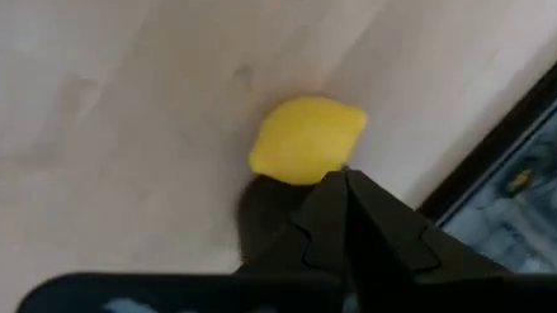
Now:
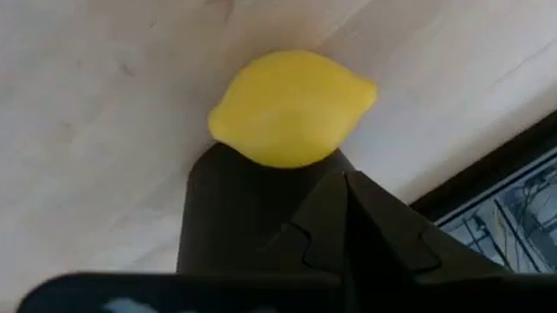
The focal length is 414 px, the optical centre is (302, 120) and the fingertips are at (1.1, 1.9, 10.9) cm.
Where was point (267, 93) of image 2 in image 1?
[291, 129]
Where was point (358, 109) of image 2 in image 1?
[355, 130]
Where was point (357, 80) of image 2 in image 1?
[349, 109]
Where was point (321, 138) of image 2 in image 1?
[331, 157]
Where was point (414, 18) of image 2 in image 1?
[382, 56]
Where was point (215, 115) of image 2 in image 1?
[252, 156]
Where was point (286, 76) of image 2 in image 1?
[301, 116]
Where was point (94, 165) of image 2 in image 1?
[167, 211]
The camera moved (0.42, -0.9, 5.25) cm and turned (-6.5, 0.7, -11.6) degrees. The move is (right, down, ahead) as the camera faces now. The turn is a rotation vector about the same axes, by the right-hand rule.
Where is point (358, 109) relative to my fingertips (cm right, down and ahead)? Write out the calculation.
In image 1: (355, 130)
Lens distortion: small, but there's too little parallax to triangulate reliably
Estimated depth ≈ 14.5 cm
Right of the camera = (x - centre x) * depth / focal length = (358 - 302) * 14.5 / 414 = 2.0 cm
Down from the camera = (y - centre y) * depth / focal length = (109 - 120) * 14.5 / 414 = -0.4 cm
Offset = (right, down, depth) - fingertips = (2.0, -0.4, 14.5) - (1.1, 1.9, 10.9) = (0.9, -2.3, 3.6) cm
Would the fingertips close on that exact spot? no
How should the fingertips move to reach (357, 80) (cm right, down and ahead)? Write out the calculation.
In image 1: (349, 109)
Lens distortion: small
With the camera's turn undone = (349, 109) rotated by (6.5, -0.7, 11.6) degrees = (350, 71)
Shift in y = 71 - 80 = -9 px, too small to triangulate
Estimated depth ≈ 14.5 cm
Right of the camera = (x - centre x) * depth / focal length = (357 - 302) * 14.5 / 414 = 1.9 cm
Down from the camera = (y - centre y) * depth / focal length = (80 - 120) * 14.5 / 414 = -1.4 cm
Offset = (right, down, depth) - fingertips = (1.9, -1.4, 14.5) - (1.1, 1.9, 10.9) = (0.8, -3.3, 3.6) cm
Would the fingertips close on that exact spot? no
